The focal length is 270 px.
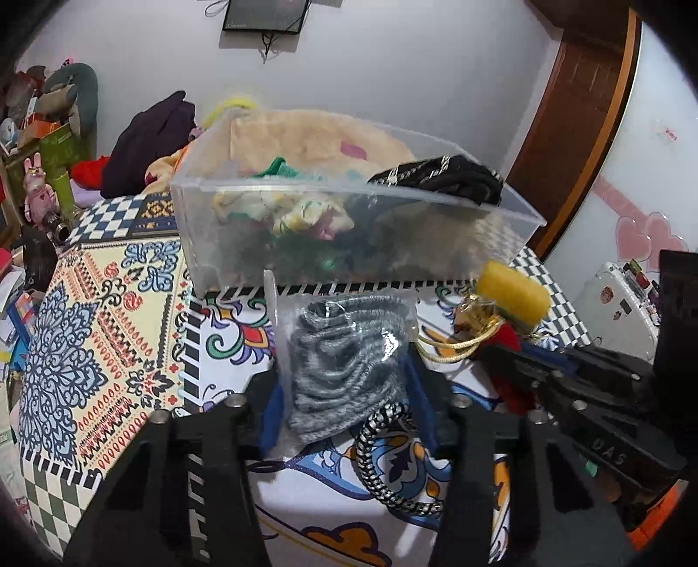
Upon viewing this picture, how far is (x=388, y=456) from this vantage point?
10.7 centimetres

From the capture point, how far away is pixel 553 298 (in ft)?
0.783

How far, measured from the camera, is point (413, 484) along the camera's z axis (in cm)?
9.9

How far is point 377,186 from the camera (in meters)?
0.126

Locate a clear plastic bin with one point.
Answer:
[227,227]

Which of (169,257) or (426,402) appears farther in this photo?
(169,257)

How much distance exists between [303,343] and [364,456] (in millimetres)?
58

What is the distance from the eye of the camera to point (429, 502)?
3.64 inches

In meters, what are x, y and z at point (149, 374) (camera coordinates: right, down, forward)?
(-0.104, 0.048, 0.105)

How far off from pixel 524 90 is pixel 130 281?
8.318 feet

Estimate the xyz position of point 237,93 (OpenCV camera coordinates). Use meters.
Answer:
(-0.605, -1.010, 1.089)

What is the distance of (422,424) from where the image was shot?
0.078 m

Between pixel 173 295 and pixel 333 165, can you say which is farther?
pixel 333 165

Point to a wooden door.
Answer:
(572, 114)

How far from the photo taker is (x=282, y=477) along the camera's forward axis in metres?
0.091

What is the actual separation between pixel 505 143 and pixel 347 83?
1.451 meters

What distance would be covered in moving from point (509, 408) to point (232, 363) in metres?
0.162

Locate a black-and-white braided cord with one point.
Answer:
(365, 464)

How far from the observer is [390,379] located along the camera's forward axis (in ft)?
0.370

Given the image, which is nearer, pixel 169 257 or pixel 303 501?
pixel 303 501
